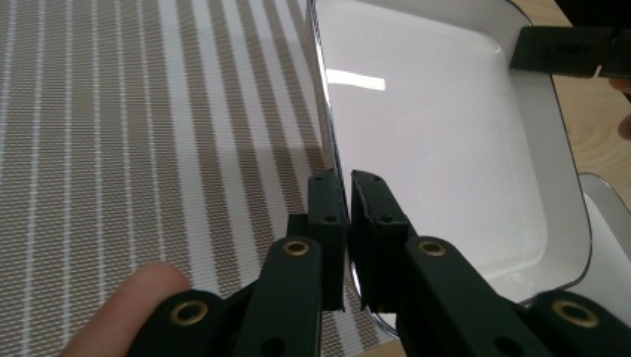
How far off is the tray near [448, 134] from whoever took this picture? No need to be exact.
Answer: 17 centimeters
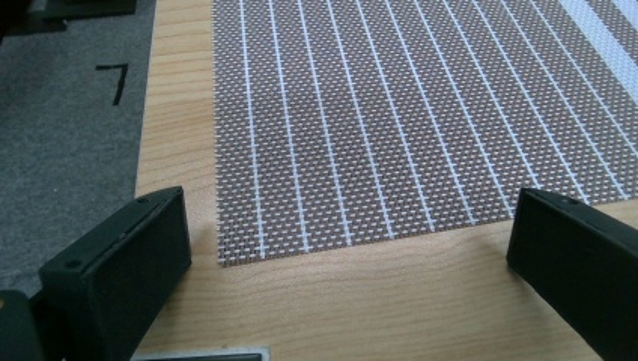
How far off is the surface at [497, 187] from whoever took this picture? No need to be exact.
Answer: 10 centimeters
